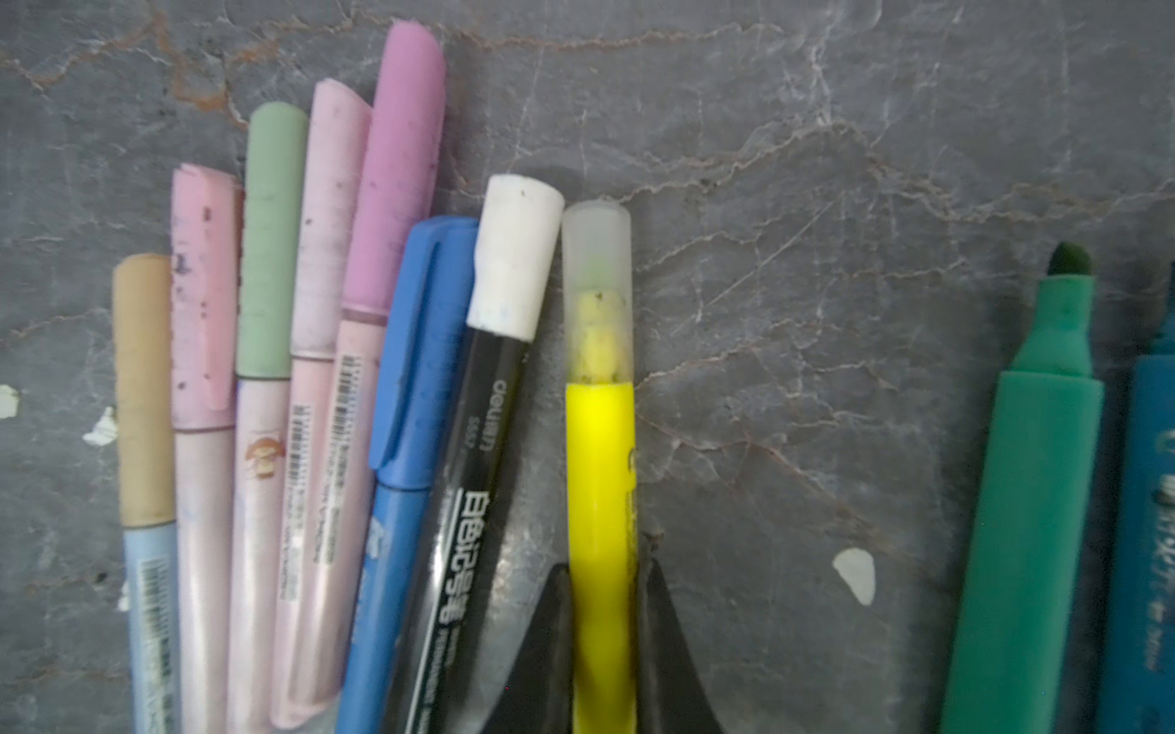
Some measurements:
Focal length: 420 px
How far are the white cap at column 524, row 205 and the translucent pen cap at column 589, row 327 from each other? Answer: They're about 1.1 inches apart.
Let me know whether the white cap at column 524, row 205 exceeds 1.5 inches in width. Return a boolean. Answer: false
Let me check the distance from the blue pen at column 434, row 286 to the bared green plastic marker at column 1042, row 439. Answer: Approximately 5.0 inches.
